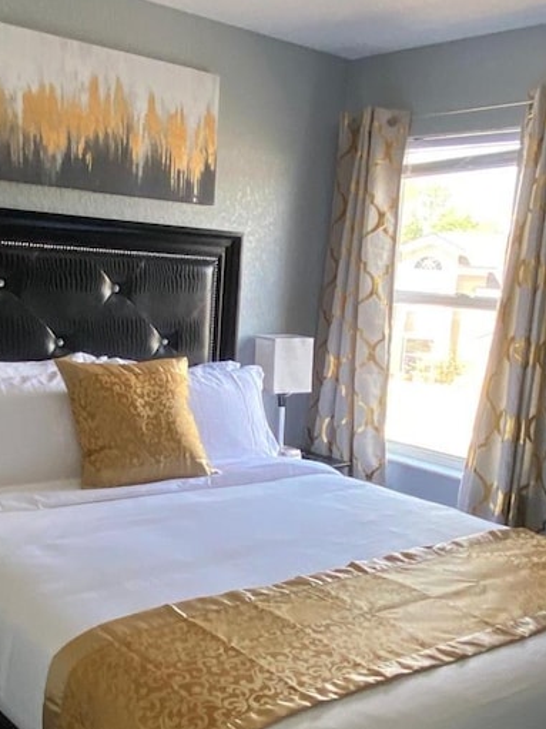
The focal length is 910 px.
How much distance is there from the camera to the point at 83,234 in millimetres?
3244

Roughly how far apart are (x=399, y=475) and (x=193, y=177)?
1567 millimetres

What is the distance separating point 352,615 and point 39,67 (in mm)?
2218

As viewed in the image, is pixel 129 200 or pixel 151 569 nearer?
pixel 151 569

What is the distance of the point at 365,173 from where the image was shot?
4022mm

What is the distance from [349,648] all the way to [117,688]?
1.51 feet

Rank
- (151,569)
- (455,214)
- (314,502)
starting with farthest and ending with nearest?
(455,214) → (314,502) → (151,569)

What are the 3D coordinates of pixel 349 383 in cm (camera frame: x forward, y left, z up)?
(407, -34, -9)

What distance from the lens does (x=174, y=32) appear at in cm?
356

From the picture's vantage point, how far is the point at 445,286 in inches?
159

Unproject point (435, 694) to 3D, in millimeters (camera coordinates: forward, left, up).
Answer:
(1580, -288, -584)

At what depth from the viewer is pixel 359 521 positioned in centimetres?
264

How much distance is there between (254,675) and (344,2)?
2595 mm

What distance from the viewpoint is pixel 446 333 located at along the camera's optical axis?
405 centimetres

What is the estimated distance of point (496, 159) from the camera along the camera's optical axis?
12.3 feet

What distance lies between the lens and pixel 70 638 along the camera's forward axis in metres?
1.73

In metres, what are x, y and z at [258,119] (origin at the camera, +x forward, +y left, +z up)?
(3.89, 0.06, 1.02)

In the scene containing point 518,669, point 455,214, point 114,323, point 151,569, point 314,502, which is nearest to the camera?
point 518,669

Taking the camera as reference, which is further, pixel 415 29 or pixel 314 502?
pixel 415 29

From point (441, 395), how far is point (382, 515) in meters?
1.49

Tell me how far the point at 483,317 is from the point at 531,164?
72 cm

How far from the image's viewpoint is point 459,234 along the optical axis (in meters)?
3.98

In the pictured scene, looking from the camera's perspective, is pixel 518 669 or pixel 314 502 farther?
pixel 314 502
